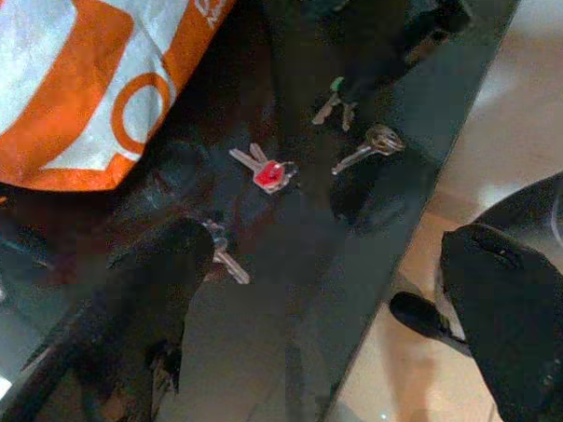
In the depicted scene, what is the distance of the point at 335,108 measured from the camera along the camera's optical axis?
29.3 cm

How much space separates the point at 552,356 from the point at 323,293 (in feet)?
0.597

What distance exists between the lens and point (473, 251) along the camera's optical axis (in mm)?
86

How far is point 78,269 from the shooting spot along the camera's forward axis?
27.7 cm

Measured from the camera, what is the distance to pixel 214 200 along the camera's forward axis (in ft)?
0.917

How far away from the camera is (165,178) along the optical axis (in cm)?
29.7

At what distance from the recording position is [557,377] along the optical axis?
0.192 feet

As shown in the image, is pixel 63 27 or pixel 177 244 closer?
pixel 177 244

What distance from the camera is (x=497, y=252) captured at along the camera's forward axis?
80 mm

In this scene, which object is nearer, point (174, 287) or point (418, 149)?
point (174, 287)

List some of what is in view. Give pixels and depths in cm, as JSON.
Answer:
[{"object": "small silver key", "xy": [225, 255], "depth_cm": 25.9}]

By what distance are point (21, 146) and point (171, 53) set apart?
0.389 feet

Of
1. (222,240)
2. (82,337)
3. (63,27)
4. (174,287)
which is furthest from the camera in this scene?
(222,240)

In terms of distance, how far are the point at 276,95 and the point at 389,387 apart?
63.5 cm

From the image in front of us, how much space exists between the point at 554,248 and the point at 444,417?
1.677 feet

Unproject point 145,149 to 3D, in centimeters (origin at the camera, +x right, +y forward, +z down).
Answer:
(-11.1, 31.2, -5.0)

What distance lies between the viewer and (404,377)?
727mm

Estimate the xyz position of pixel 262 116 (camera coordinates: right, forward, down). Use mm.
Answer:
(-15, 303, -75)
